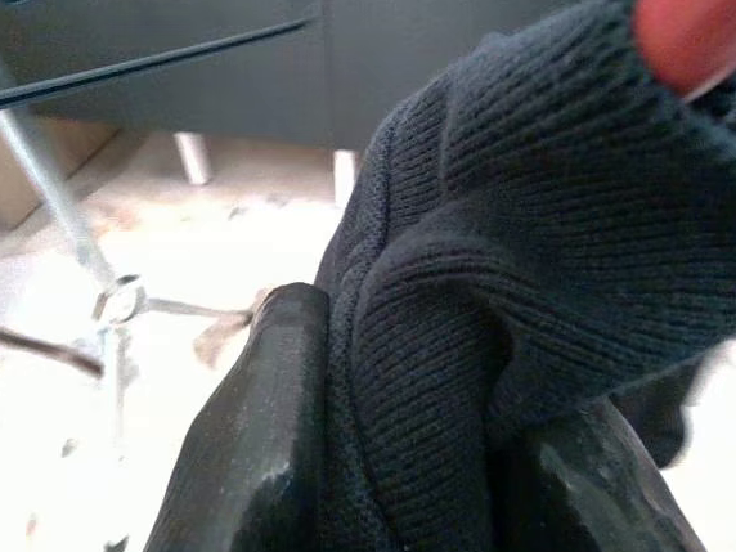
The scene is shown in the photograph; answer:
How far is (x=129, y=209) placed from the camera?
1.17 m

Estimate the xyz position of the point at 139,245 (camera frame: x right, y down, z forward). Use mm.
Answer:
(-481, -64, 1084)

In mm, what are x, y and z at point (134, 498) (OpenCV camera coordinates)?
(-333, 318, 734)

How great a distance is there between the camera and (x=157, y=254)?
106.4cm

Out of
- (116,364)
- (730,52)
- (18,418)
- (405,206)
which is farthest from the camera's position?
(18,418)

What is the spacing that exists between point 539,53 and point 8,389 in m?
1.04

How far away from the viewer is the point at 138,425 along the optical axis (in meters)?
0.81

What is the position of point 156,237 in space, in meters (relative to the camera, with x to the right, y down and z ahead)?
(-0.451, -0.081, 1.098)

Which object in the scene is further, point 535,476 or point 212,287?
point 212,287

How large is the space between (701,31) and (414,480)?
0.05 metres

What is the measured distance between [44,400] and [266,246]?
47.6cm

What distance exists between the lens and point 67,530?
709mm

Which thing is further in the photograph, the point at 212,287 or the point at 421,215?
the point at 212,287

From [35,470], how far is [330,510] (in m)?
0.90

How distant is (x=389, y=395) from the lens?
0.06 metres

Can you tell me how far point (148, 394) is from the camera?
0.84 m

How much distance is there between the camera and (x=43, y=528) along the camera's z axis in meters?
0.71

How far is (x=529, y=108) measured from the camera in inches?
2.16

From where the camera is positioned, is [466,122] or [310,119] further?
[310,119]

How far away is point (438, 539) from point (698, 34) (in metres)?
0.06

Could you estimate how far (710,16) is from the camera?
0.05 meters

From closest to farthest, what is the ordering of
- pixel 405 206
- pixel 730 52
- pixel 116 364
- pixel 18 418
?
pixel 730 52 → pixel 405 206 → pixel 116 364 → pixel 18 418

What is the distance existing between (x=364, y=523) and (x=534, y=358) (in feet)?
0.09
